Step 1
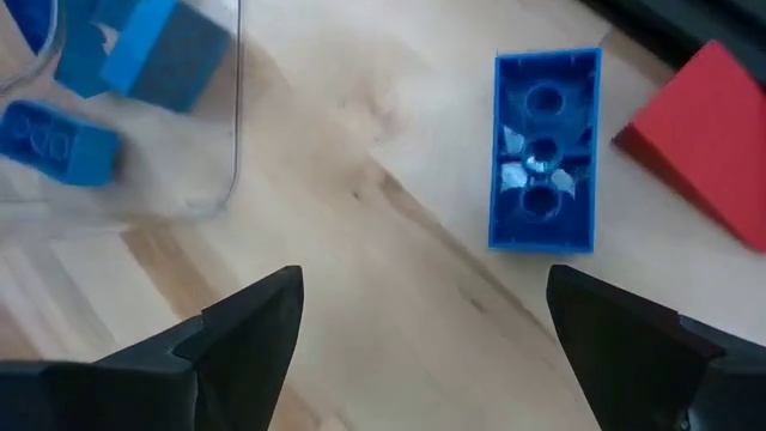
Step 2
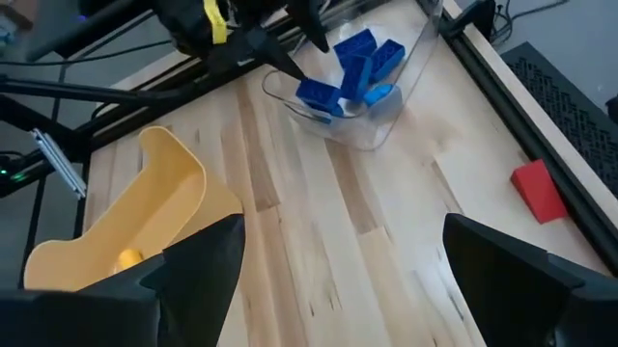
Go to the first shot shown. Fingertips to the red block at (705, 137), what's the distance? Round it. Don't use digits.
nine centimetres
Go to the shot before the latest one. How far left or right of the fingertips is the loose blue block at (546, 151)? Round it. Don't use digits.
four centimetres right
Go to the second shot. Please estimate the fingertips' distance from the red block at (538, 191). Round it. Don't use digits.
thirty-three centimetres
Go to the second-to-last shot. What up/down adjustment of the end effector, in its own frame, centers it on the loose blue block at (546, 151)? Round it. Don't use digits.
three centimetres up
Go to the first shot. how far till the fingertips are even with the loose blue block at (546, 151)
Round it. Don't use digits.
three centimetres
